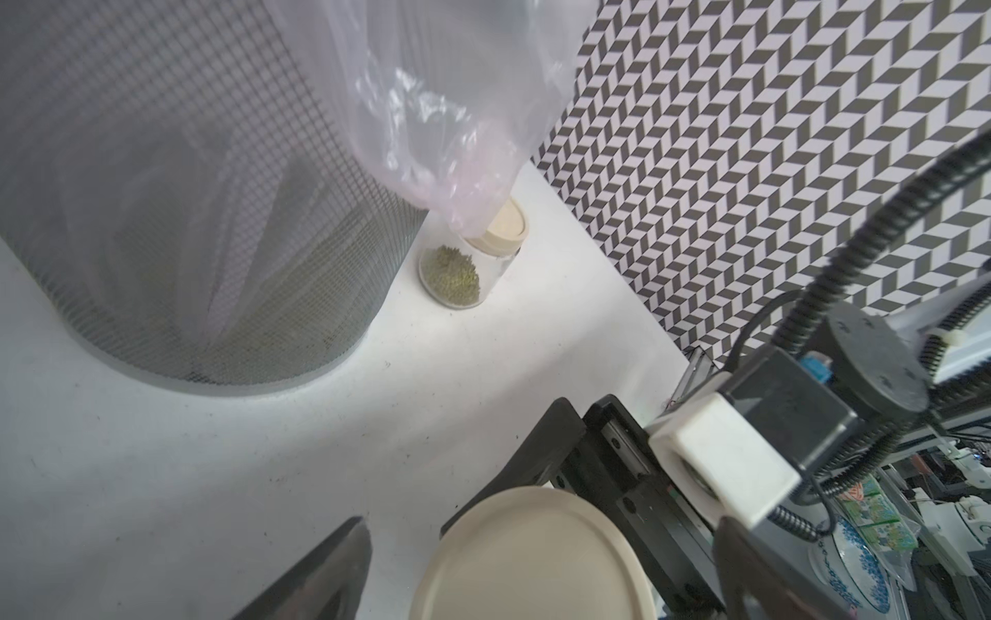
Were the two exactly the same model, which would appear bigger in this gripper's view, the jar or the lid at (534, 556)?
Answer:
the lid
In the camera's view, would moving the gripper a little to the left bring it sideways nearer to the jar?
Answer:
yes
